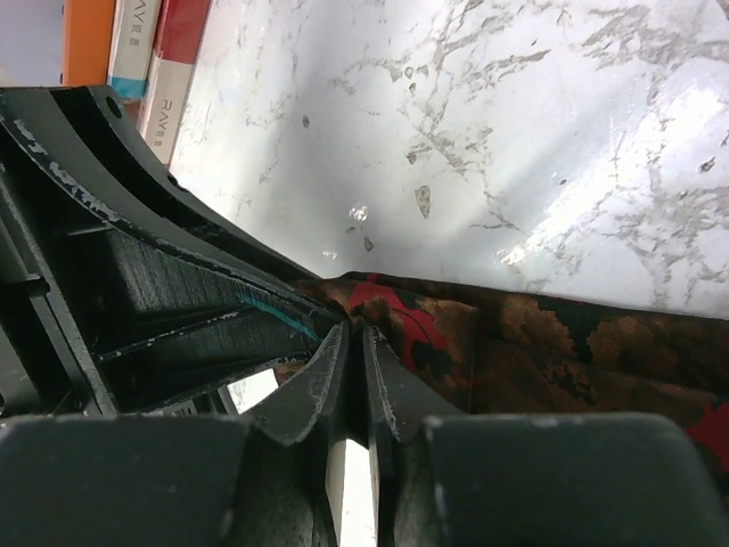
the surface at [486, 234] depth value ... 14 centimeters
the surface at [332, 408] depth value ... 9 centimeters
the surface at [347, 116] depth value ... 18 centimeters
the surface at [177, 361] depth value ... 15 centimeters
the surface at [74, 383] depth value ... 13 centimeters
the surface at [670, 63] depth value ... 10 centimeters
